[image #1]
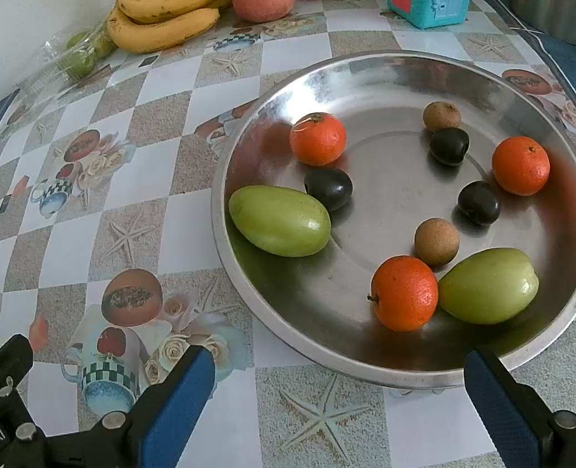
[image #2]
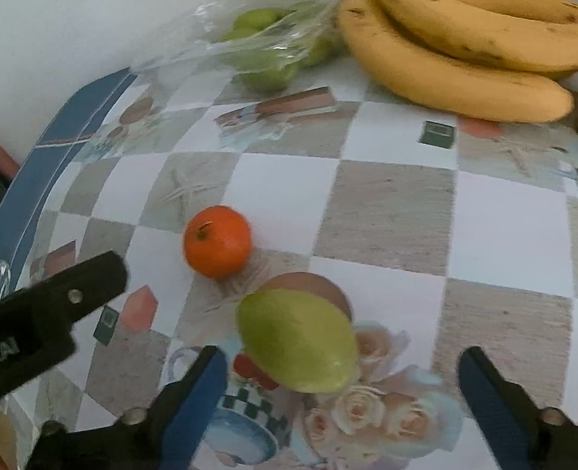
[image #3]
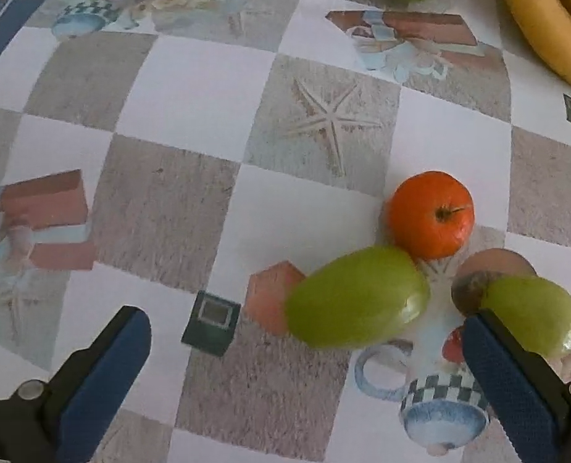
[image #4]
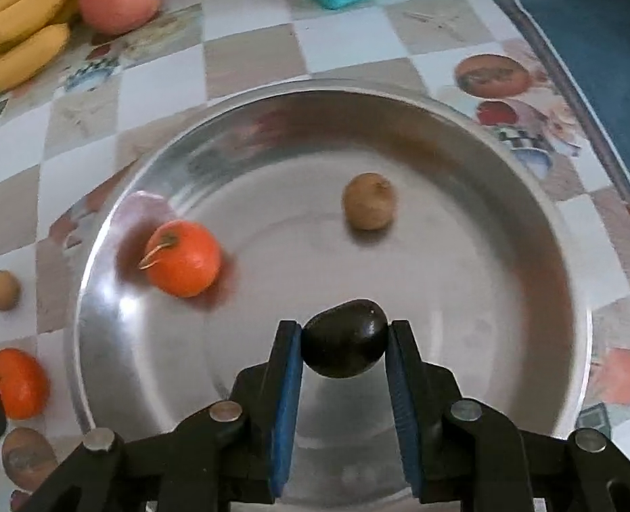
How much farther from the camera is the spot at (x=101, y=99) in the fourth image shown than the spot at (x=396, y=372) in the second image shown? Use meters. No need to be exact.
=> 0.14 m
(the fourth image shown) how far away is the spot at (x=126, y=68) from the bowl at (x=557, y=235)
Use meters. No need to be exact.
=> ~0.31 m
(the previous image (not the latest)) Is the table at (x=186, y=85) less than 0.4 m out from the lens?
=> yep
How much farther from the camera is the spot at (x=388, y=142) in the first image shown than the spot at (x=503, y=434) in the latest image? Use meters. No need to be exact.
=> 0.16 m
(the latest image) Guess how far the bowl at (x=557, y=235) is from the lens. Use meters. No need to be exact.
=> ~0.16 m
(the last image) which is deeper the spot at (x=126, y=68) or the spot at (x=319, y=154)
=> the spot at (x=126, y=68)
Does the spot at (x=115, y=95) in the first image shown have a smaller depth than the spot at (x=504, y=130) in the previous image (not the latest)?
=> nope
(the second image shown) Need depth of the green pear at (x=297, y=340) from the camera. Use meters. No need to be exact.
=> ~0.11 m
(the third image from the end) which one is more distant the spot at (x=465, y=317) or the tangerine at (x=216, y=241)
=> the tangerine at (x=216, y=241)
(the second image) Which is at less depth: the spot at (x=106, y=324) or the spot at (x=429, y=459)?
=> the spot at (x=429, y=459)
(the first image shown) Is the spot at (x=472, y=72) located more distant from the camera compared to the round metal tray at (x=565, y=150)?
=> yep
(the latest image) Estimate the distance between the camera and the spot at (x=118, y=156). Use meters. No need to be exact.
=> ~0.24 m
